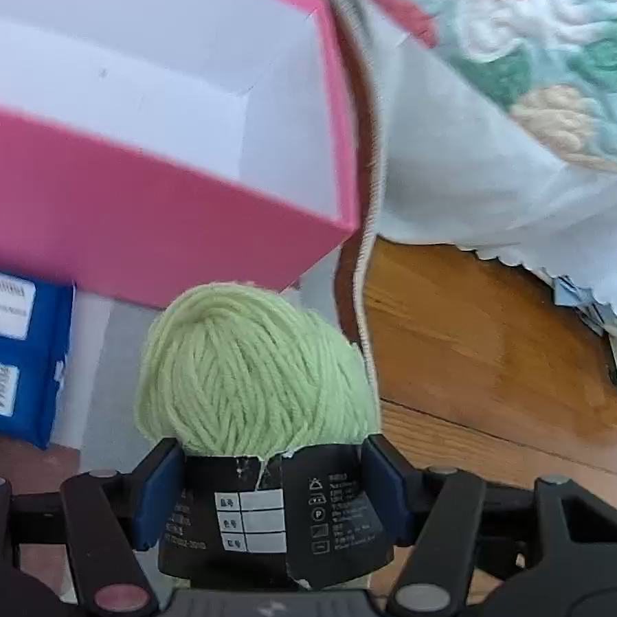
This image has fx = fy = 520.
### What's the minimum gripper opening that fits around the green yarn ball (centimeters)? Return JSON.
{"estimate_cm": 4.9}

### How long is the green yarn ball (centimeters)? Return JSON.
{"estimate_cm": 6.9}

